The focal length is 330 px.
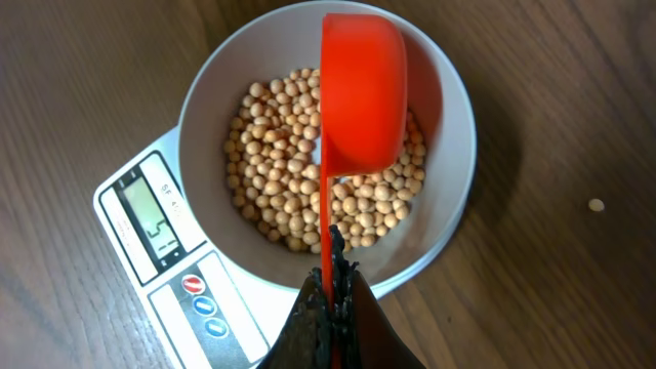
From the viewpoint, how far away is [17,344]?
8.85 inches

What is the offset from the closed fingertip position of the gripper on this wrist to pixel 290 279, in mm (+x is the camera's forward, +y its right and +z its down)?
(39, -14, 4)

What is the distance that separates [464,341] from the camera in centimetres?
19.2

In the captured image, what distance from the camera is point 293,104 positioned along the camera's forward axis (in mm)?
171

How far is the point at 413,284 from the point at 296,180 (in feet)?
0.323

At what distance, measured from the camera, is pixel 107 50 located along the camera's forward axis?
0.804ft

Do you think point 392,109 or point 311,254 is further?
point 311,254

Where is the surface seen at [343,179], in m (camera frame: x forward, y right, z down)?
(0.166, 0.009, -0.001)

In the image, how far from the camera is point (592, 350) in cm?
18.4

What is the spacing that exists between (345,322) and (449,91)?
10.1cm

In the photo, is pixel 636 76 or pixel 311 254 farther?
pixel 636 76

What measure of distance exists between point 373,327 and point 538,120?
0.196 m

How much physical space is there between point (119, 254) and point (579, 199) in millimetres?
283

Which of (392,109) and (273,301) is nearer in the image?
(392,109)

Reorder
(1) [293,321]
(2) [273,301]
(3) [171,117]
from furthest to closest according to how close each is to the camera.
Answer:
(3) [171,117], (2) [273,301], (1) [293,321]

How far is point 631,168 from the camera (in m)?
0.193

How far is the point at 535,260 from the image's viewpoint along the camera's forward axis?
19.3 cm

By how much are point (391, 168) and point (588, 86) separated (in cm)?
14.4

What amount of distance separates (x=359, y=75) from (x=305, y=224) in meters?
0.078

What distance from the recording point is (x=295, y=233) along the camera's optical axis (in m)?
0.158

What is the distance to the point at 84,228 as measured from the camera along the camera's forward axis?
9.05 inches

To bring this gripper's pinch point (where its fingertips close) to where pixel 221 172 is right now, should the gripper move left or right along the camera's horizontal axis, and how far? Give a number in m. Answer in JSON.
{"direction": "left", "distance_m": 0.048}

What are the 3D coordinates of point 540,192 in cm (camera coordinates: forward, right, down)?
(19.7, 12.9, 0.6)

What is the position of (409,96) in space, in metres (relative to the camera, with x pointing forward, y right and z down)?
(0.160, 0.041, -0.041)

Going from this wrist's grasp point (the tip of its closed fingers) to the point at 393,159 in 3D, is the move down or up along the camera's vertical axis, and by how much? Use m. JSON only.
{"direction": "up", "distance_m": 0.043}

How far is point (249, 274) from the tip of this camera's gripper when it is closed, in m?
0.043

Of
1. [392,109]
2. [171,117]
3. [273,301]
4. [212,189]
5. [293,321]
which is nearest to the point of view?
[293,321]
